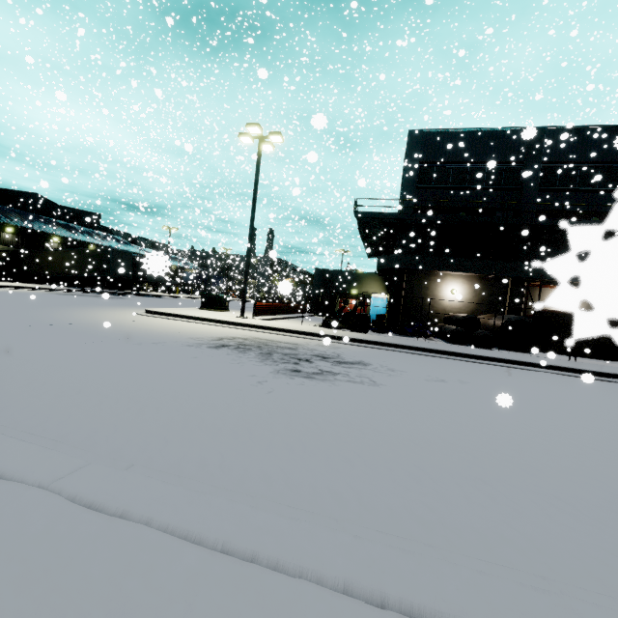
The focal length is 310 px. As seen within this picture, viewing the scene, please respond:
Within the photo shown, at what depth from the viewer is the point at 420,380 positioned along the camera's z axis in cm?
741

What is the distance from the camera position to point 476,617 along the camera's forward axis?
4.47 ft

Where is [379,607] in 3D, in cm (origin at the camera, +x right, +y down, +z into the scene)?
(32, 135, 140)

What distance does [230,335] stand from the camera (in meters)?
11.6

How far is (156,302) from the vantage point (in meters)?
26.6

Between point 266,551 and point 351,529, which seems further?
point 351,529

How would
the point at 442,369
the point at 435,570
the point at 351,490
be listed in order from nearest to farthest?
1. the point at 435,570
2. the point at 351,490
3. the point at 442,369

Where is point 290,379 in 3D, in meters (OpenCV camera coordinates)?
(-0.37, 1.41, 6.14)

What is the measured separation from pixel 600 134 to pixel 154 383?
29.6 metres

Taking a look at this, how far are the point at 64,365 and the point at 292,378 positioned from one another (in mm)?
4077

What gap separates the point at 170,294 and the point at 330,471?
48.2 m

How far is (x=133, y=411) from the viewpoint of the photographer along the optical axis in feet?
12.6

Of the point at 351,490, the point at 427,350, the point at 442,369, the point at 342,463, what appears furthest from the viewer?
the point at 427,350

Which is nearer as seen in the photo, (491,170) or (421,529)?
(421,529)

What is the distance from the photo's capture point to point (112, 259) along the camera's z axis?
29578 millimetres

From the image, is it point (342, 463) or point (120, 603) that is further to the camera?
point (342, 463)

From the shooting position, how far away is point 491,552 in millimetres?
2150

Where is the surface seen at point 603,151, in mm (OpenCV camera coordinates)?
(19511, -10442, 20438)

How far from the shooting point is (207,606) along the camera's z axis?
51.4 inches

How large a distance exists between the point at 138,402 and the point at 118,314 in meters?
12.4

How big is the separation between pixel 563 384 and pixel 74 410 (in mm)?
11610

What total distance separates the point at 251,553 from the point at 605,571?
2.45m

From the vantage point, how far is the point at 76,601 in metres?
1.28
